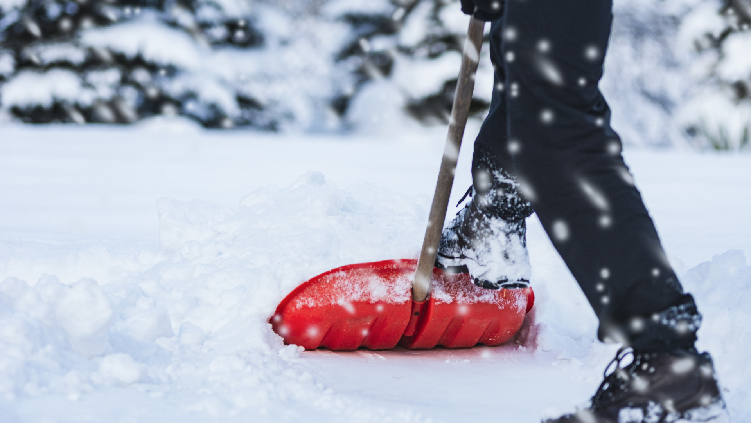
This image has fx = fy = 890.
What's the range from the camera to the black winter boot located at (488, 230)? Report lengths in m. Leave out the unit. -> 1.73
What is the depth value of the wooden shovel handle? Report lengths in m. Leave out the unit. -> 1.63
